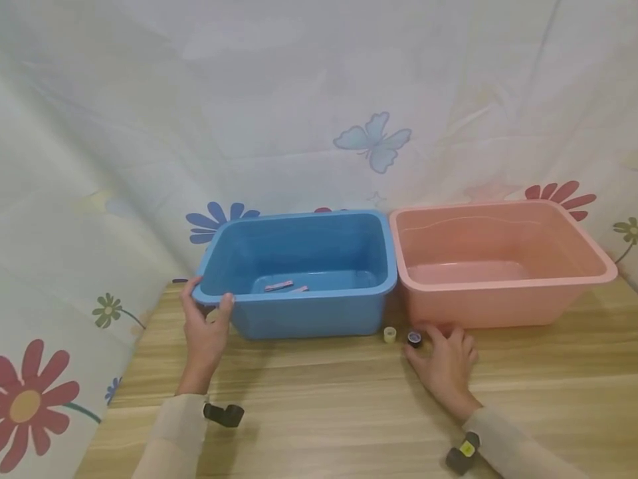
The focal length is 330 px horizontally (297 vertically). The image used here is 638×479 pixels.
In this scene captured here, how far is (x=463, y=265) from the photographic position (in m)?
0.715

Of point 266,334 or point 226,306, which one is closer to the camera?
point 226,306

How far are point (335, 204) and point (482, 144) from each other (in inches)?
11.14

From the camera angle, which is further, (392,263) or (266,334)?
(266,334)

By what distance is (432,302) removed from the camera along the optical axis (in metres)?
0.552

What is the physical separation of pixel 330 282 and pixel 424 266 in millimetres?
220

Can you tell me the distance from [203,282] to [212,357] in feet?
0.448

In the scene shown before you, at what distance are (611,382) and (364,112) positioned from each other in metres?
0.598

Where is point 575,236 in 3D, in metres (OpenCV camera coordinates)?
(0.442, -0.006, 0.537)

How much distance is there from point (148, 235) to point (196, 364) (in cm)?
33.0

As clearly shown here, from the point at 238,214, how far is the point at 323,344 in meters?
0.329

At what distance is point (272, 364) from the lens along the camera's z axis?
604mm

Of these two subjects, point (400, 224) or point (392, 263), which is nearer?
point (392, 263)

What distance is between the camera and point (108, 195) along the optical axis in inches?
23.20

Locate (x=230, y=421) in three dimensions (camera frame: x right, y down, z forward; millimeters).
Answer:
(-122, 280, 458)

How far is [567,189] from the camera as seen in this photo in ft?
1.928

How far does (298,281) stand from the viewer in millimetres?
759

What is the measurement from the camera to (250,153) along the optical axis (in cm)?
55.4

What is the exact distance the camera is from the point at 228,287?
0.646 m

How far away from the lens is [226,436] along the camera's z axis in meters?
0.518

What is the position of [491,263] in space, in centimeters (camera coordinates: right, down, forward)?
(37.6, 5.8, 69.2)
